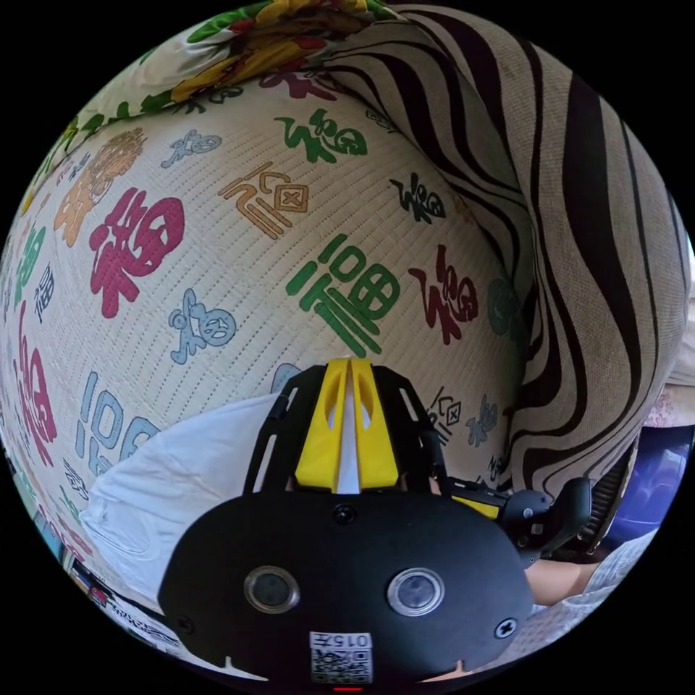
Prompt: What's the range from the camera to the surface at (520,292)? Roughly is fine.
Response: about 290 millimeters

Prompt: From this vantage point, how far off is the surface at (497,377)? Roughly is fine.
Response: about 296 millimeters

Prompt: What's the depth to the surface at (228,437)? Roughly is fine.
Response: about 149 millimeters

